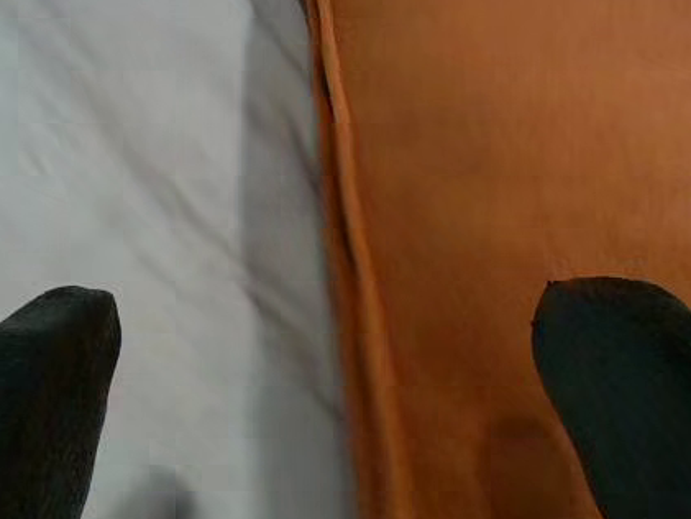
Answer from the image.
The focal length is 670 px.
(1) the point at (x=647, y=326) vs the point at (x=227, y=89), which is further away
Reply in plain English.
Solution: The point at (x=227, y=89), it's more distant.
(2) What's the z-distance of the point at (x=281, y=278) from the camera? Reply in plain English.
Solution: 22.1 centimetres, roughly.
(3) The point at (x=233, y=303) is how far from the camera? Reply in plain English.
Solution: Around 20.8 centimetres.
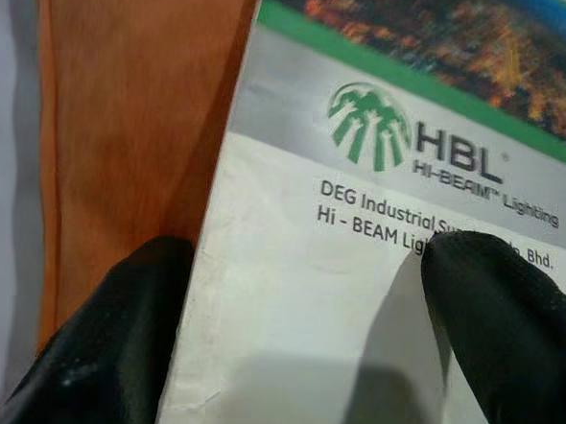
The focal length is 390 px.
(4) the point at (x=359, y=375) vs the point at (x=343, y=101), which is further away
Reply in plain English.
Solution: The point at (x=343, y=101), it's more distant.
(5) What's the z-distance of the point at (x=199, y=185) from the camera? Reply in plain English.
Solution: 10.7 centimetres, roughly.
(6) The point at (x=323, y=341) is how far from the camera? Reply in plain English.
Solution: Around 8.9 centimetres.
